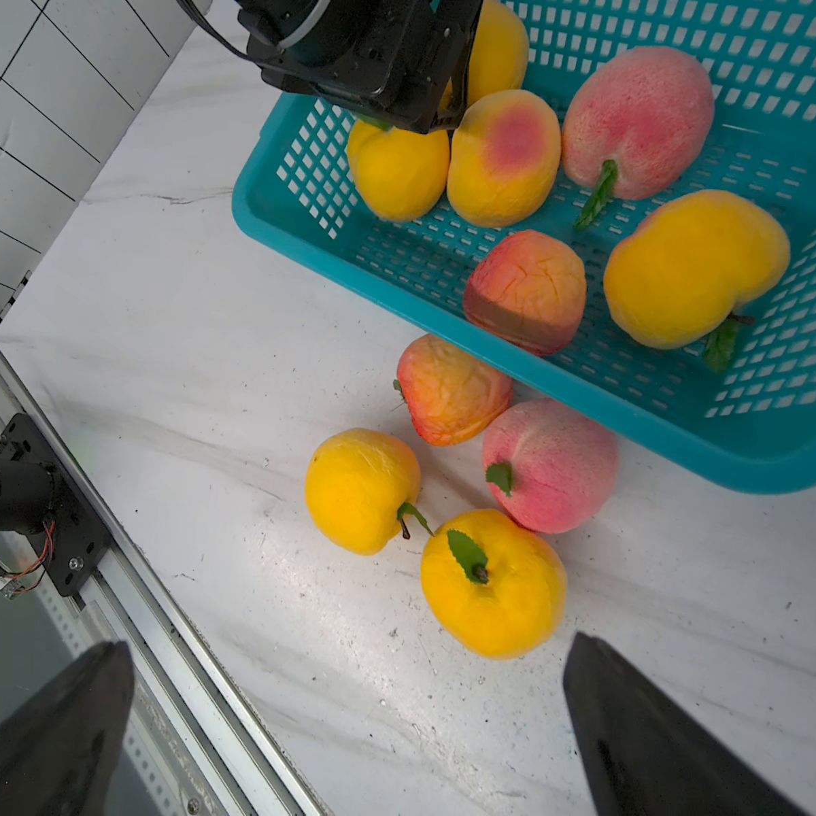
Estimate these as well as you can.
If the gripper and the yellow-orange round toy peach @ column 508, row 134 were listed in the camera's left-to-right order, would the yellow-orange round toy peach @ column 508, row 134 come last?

yes

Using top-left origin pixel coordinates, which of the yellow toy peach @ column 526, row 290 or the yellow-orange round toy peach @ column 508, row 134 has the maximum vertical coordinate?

the yellow toy peach

